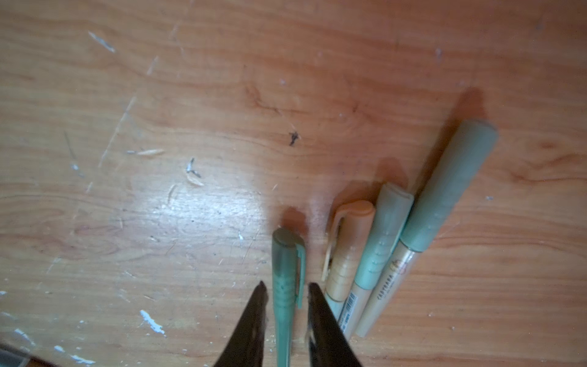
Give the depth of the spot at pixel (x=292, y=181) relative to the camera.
95 mm
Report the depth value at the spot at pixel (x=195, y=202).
101 mm
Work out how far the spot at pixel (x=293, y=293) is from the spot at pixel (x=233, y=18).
118 mm
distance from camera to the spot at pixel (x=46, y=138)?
86 mm
